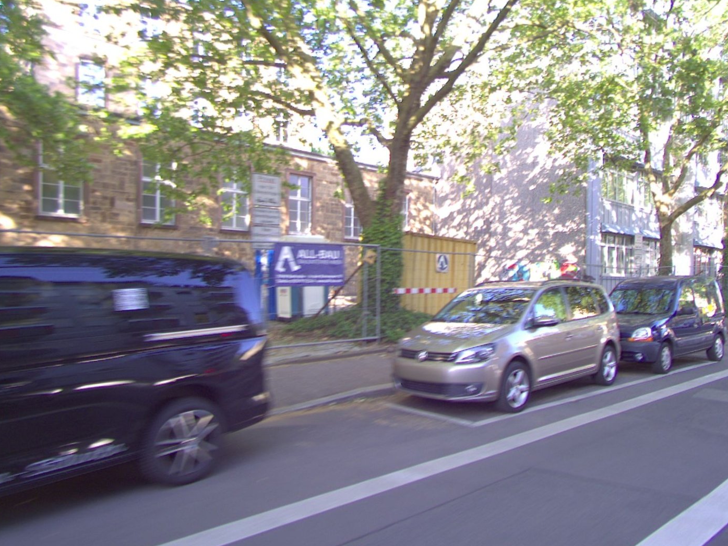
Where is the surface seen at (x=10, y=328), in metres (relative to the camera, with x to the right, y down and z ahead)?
(-2.23, 0.34, 3.35)

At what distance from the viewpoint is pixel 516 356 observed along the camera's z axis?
6658 mm

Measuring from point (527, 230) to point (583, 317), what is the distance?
849 inches

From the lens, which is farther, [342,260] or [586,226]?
[586,226]

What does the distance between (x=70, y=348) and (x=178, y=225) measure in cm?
2071

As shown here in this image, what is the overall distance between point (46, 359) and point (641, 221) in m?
30.4

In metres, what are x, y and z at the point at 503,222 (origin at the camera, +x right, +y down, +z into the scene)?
(8.04, -2.77, 29.45)

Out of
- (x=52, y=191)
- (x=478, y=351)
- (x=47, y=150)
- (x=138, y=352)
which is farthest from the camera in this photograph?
(x=52, y=191)

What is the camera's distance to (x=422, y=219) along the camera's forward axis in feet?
107

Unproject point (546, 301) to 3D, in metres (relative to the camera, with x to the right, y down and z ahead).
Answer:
(2.72, 0.40, 7.60)

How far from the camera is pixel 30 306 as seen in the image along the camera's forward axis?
3416 millimetres

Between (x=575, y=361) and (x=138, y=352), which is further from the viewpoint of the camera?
(x=575, y=361)

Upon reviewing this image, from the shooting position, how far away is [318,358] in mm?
9161

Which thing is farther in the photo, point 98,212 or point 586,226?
point 586,226

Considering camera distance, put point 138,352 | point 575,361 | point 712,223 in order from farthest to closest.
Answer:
point 712,223, point 575,361, point 138,352

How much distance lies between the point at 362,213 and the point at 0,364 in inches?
350

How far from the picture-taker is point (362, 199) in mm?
11646

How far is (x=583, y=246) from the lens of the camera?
25.7 meters

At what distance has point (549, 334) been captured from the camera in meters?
6.74

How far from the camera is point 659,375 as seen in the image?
881 centimetres

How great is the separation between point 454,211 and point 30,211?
22.2 metres

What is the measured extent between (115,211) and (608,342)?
1967 cm

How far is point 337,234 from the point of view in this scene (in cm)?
2854
